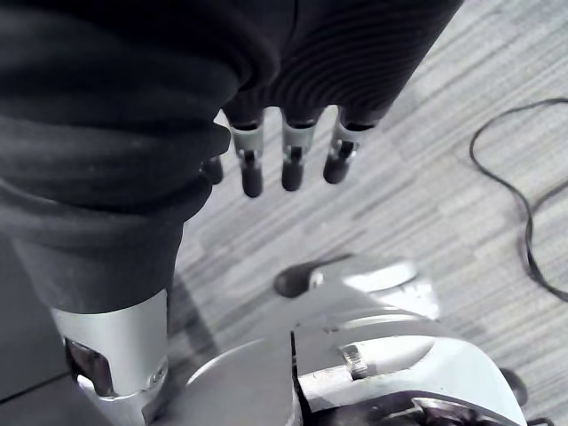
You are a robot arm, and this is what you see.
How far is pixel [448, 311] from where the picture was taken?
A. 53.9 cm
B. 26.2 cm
A
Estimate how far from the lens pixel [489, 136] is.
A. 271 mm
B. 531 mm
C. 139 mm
B
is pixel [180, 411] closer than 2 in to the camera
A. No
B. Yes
A
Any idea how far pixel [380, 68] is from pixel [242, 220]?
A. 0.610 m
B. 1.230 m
A
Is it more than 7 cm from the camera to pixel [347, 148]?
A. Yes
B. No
A
